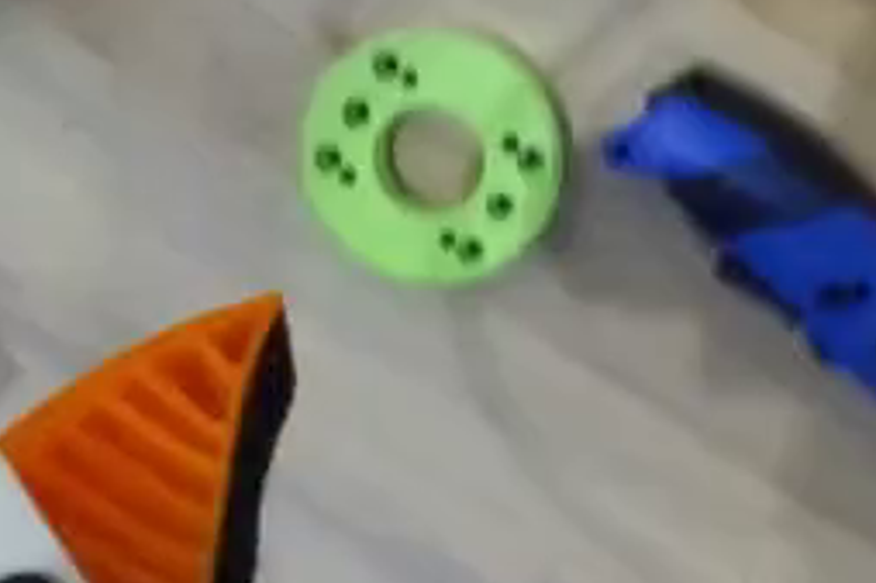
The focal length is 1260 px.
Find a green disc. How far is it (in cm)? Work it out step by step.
Pixel: (415, 70)
Edges: (305, 158), (560, 158)
Span in the image = 560 − 305 = 255 px
Physical span ≈ 8.8 cm
Depth = focal length × physical span / span in the image = 1260 × 8.8 / 255 = 43.5 cm
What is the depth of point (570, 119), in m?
0.436
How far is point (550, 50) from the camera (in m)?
0.431
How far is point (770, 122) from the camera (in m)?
0.403
